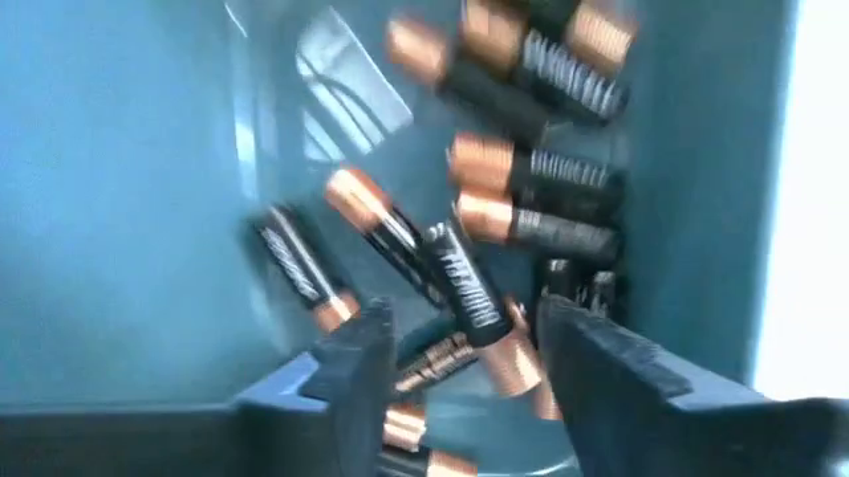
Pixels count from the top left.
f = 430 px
end effector tip to the teal bin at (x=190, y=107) distance (mm): 105
